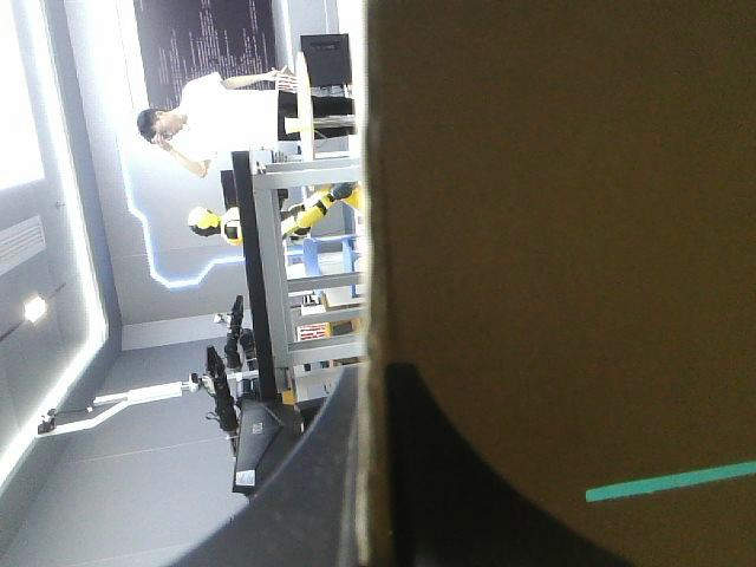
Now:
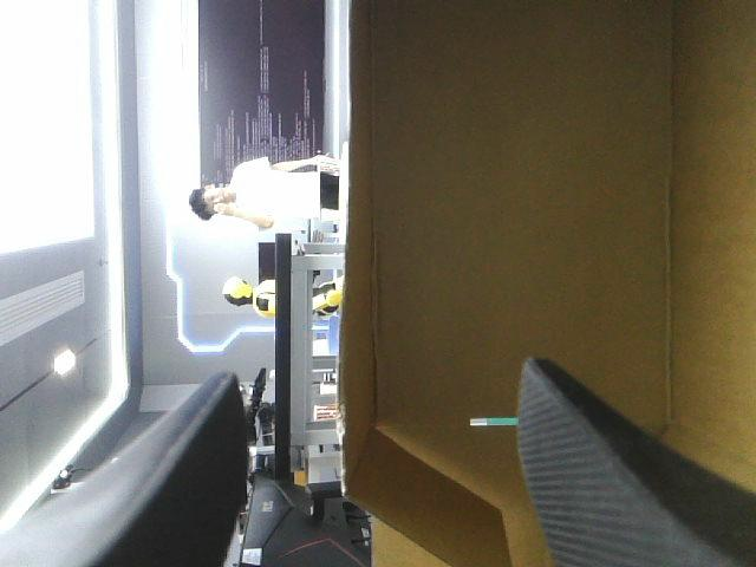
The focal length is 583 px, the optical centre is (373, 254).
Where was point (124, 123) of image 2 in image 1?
[58, 51]
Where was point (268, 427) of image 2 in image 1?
[252, 352]
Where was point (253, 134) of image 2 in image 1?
[199, 55]
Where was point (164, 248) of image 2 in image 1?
[122, 184]
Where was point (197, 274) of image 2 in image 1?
[161, 209]
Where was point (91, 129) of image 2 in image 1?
[23, 61]
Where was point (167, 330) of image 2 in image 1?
[138, 268]
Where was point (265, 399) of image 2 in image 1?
[244, 326]
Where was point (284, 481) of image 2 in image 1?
[271, 402]
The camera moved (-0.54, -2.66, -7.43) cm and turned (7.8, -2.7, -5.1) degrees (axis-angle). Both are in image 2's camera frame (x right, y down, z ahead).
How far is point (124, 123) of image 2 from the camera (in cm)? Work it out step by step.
Same point in image 1: (58, 51)
Lens distortion: small
Without the rotation = (58, 51) rotated by (-7.8, 2.7, 5.1) degrees = (119, 116)
Disparity in y = 116 - 123 = -7 px, too small to triangulate
Depth by eye ≈ 480.7 cm
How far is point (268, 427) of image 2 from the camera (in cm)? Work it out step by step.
Same point in image 1: (252, 352)
Lens distortion: small
Without the rotation = (252, 352) rotated by (-7.8, 2.7, 5.1) degrees = (265, 424)
Disparity in x = 265 - 268 = -3 px, too small to triangulate
Depth by eye ≈ 241.8 cm
